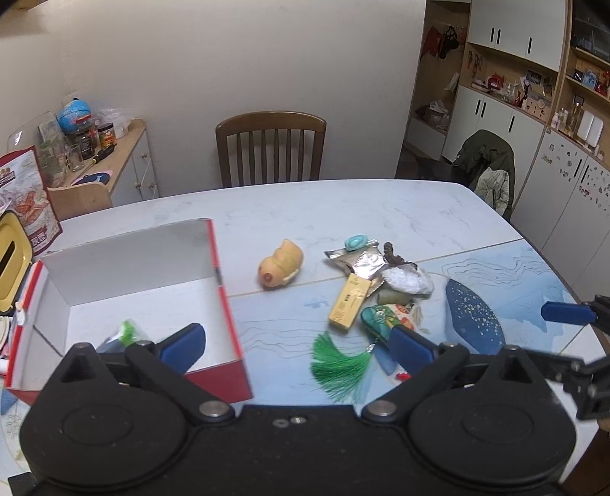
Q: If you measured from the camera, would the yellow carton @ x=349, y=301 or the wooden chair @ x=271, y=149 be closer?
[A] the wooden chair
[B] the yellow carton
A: B
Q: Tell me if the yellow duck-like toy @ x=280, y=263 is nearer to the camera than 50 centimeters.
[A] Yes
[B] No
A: A
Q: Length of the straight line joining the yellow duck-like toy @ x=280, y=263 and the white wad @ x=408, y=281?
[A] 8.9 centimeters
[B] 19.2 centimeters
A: B
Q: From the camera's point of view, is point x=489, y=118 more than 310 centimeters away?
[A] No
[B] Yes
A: A
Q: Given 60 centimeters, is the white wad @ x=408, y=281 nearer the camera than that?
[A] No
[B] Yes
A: B
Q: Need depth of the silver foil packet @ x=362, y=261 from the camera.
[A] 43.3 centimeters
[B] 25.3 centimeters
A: A
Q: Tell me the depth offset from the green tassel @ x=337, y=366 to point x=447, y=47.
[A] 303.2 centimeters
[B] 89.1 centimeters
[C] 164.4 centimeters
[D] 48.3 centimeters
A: C
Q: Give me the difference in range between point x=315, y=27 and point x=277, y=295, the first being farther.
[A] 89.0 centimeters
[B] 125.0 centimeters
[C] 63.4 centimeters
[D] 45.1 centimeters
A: D
